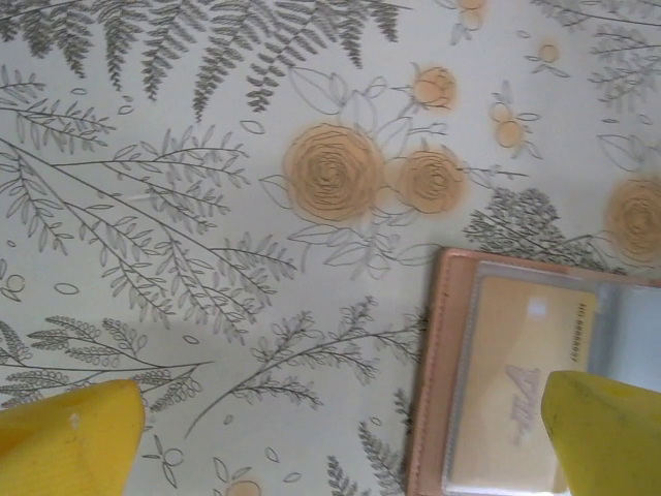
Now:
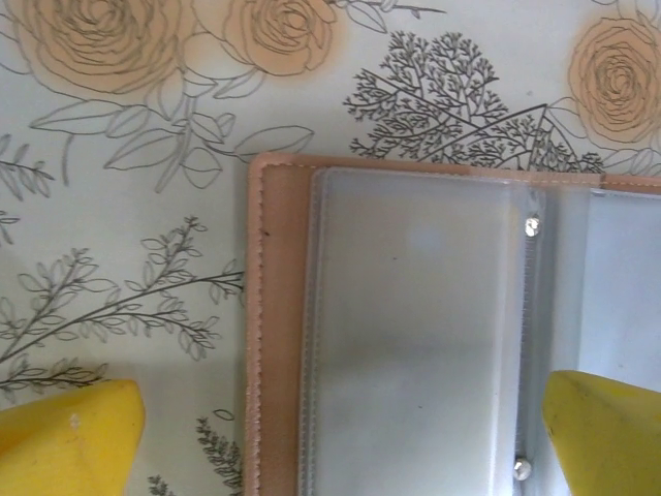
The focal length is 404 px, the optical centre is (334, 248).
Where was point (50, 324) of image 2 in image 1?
[284, 355]
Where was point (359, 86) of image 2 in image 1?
[473, 220]
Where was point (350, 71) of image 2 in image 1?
[468, 211]
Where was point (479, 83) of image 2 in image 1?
[547, 220]
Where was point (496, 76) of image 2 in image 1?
[558, 216]
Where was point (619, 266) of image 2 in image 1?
[636, 347]
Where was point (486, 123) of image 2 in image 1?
[550, 246]
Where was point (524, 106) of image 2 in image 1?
[575, 236]
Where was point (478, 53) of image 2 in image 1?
[548, 201]
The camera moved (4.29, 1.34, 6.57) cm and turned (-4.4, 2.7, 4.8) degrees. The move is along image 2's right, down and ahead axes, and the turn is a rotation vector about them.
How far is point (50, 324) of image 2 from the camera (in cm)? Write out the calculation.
Same point in image 1: (284, 355)
Lens distortion: small
Without the rotation = (284, 355) rotated by (4.4, -2.7, -4.8) degrees = (273, 328)
Disparity in x = 273 - 50 = 223 px
Pixels from centre = 273 - 334 = -61 px
Depth = (focal length * move right - pixels from centre * move ahead) / disparity = (404 * 4.29 - (-61) * 6.57) / 223 = (1733.16 - (-400.77)) / 223 = 2133.93 / 223 = 9.6 cm
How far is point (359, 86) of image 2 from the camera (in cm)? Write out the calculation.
Same point in image 1: (473, 220)
Lens distortion: small
Without the rotation = (473, 220) rotated by (4.4, -2.7, -4.8) degrees = (449, 179)
Disparity in y = 179 - 86 = 93 px
Pixels from centre = 179 - 248 = -69 px
Depth = (focal length * move down - pixels from centre * move ahead) / disparity = (404 * 1.34 - (-69) * 6.57) / 93 = (541.36 - (-453.33)) / 93 = 994.69 / 93 = 10.7 cm
